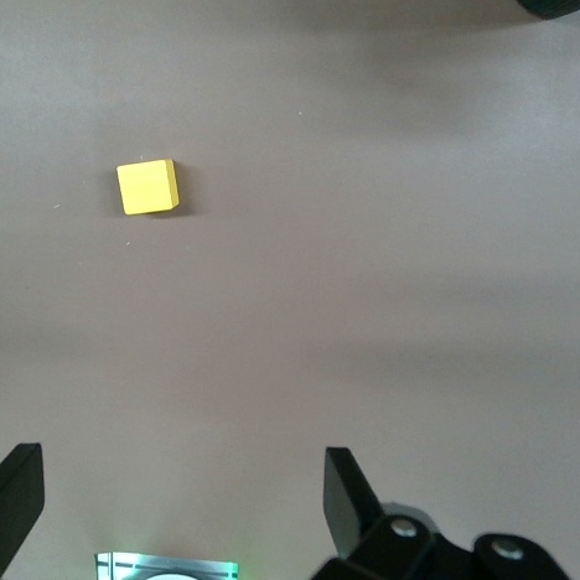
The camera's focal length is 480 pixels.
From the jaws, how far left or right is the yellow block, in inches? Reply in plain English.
Measured sideways from the fingers, the position of the yellow block is 2.2 inches left.
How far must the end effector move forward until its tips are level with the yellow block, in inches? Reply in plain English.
Looking down the gripper's axis, the fingertips are behind the yellow block by 12.9 inches.
